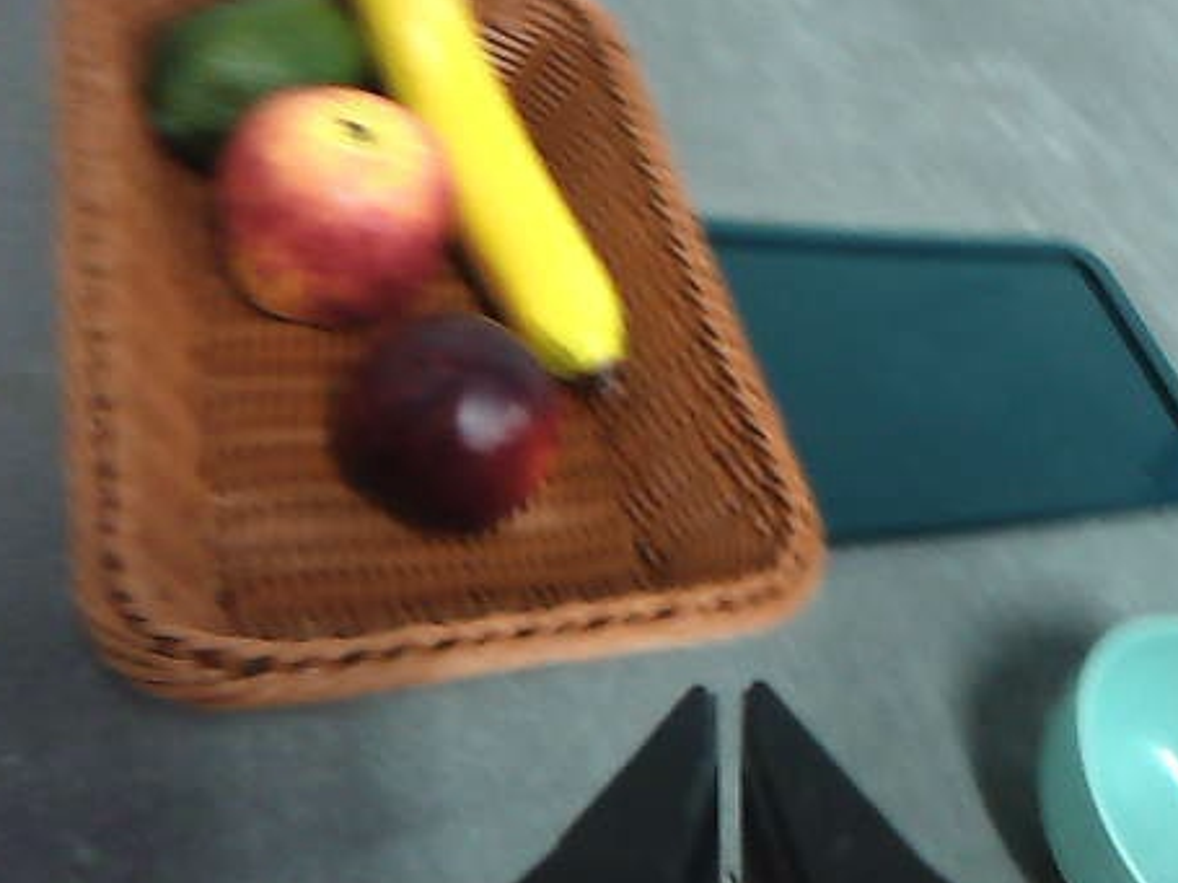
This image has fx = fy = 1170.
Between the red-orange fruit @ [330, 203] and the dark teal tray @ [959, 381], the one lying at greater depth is the dark teal tray.
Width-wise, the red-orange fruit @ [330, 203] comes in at 68 mm.
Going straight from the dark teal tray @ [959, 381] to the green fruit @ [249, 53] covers 308 mm.
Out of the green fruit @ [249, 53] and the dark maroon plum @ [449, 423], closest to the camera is the dark maroon plum.
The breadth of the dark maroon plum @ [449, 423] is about 60 mm.
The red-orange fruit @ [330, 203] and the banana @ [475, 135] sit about 76 mm from each other.
